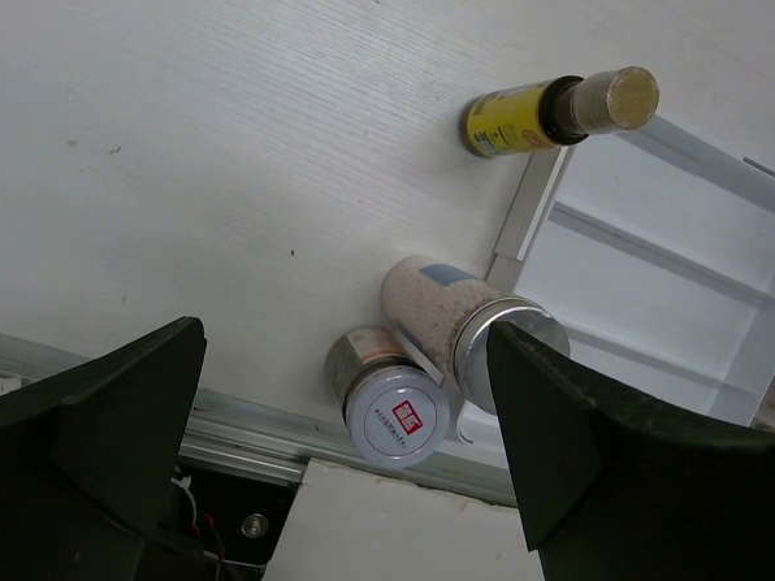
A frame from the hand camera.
Looking at the gripper, is the bottle located at column 548, row 113 off to its left or its right?
(a) right
(b) left
a
How far should the end effector advance along its axis to be level with the bottle located at column 548, row 113?
(a) 15.2cm
(b) 25.7cm
a
